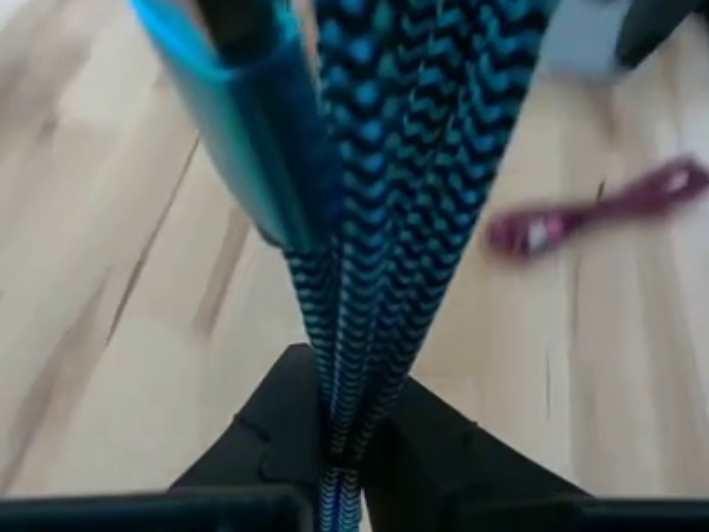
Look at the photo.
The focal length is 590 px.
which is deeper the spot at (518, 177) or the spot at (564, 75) spot at (564, 75)
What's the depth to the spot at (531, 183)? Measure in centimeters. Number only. 38.9
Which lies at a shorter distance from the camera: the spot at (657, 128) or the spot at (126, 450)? spot at (126, 450)
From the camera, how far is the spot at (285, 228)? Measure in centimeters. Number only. 6.1
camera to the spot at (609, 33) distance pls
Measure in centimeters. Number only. 44.1
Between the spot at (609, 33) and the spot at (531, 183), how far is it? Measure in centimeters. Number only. 14.2
